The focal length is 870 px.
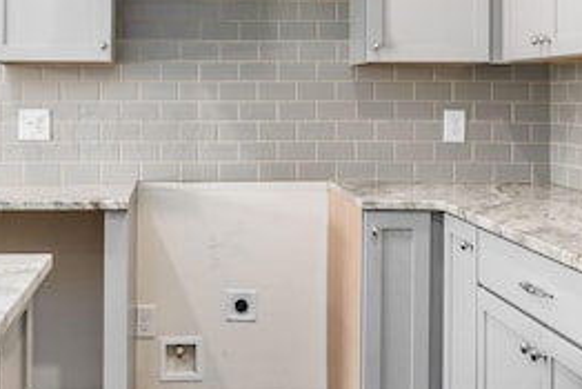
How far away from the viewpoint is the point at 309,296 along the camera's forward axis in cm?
356

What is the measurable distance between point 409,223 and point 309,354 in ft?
2.79

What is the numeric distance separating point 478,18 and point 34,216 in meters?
1.84

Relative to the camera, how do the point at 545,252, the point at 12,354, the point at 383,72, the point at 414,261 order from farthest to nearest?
the point at 383,72, the point at 414,261, the point at 545,252, the point at 12,354

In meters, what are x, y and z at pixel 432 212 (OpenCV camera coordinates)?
(0.45, 0.05, 3.01)

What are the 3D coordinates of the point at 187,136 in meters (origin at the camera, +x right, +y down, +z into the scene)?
(-0.41, -0.23, 3.45)

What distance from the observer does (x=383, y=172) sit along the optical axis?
3.60 meters

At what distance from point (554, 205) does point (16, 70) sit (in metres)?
1.99

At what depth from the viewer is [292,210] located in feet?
11.5

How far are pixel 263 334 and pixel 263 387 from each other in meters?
0.21

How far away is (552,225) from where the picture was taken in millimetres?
2489

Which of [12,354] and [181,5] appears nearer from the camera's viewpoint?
[12,354]

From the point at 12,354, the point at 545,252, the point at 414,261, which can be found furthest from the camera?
the point at 414,261

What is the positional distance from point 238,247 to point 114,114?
723 millimetres

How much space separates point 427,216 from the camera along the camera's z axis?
9.87 ft

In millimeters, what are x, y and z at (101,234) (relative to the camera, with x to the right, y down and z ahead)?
(-762, 163, 3440)

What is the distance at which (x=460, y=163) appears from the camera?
3.65 m

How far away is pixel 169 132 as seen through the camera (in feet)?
11.3

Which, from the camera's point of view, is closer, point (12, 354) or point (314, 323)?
point (12, 354)

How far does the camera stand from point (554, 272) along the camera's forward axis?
7.18ft

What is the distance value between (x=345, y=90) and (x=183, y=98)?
651 mm

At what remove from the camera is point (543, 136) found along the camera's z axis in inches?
146
